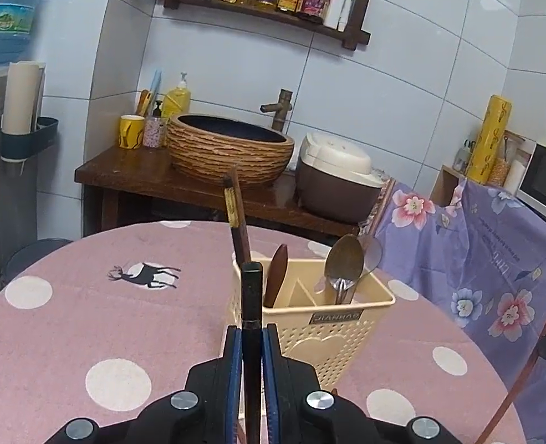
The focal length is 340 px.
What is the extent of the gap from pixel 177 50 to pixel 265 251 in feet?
2.916

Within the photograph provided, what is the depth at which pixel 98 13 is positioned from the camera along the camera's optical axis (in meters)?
0.683

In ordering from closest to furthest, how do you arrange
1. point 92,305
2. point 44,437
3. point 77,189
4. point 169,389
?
1. point 44,437
2. point 169,389
3. point 92,305
4. point 77,189

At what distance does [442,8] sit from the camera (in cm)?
106.3

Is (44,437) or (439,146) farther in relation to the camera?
(439,146)

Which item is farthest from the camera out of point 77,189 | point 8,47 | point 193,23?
point 193,23

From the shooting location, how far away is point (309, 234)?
947 mm

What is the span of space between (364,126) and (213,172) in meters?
0.692

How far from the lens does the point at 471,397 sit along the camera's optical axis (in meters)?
0.397

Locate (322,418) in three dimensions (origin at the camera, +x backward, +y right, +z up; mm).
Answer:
(-67, 12, -44)

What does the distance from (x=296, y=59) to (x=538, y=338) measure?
1176 millimetres

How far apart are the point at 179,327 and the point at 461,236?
956 millimetres

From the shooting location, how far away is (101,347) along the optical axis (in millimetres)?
330

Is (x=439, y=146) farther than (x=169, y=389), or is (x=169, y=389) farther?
(x=439, y=146)

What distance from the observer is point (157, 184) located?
830 mm

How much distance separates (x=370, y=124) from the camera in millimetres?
1266

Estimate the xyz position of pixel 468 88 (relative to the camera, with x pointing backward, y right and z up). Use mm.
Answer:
(-1210, 841, 583)

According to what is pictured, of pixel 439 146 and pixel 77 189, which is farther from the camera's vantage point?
pixel 439 146

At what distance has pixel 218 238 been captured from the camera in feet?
2.116

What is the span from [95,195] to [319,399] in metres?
1.030

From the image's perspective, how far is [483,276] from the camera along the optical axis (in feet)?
3.100

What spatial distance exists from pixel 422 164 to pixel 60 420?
1458 mm

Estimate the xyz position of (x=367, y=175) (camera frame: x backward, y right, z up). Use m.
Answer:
(-0.848, 0.242, 0.121)
